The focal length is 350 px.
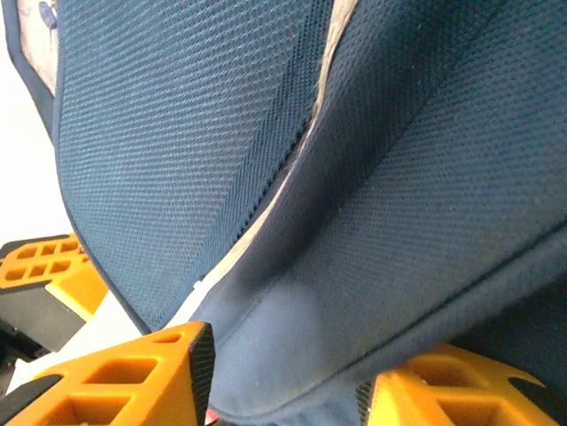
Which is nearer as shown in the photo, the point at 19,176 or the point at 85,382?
the point at 85,382

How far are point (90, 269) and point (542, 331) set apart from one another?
208mm

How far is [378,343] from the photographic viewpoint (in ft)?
0.23

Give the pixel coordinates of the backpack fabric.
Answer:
(399, 177)

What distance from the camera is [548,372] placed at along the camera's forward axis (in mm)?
64

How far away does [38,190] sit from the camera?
58.2 cm

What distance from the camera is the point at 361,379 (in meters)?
0.07

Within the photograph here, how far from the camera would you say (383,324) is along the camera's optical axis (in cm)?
6.9

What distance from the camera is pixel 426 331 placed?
0.205ft

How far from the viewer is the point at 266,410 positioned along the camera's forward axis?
0.322 ft

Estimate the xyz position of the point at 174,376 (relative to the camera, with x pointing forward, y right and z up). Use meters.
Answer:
(0.064, -0.021, -0.030)

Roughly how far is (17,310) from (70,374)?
0.489 feet

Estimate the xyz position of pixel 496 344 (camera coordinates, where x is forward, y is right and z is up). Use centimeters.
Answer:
(6.9, 4.3, -2.7)

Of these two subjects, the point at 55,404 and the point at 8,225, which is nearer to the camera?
the point at 55,404

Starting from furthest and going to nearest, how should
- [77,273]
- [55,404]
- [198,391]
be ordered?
[77,273] > [198,391] > [55,404]

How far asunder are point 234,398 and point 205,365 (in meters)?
0.03

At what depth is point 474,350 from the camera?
0.07 m
